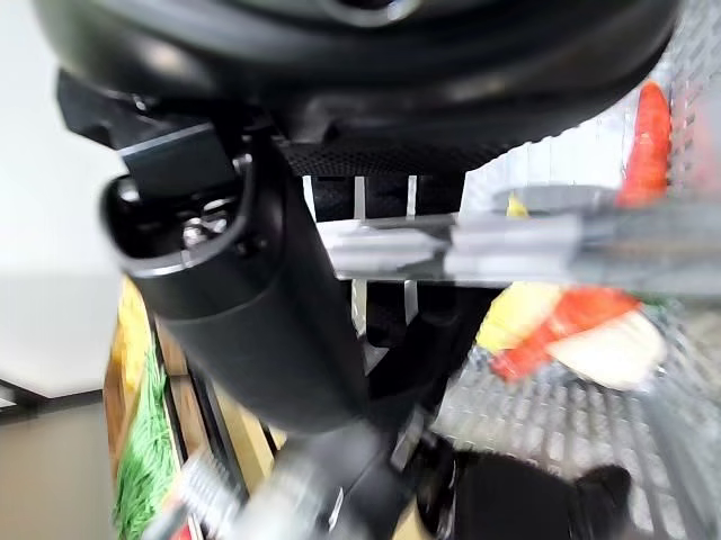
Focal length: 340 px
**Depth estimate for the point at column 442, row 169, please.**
78mm

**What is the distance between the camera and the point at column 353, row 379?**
84mm

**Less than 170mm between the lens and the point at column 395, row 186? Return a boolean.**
true

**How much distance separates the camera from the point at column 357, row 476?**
113mm

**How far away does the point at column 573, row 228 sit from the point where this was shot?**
89mm

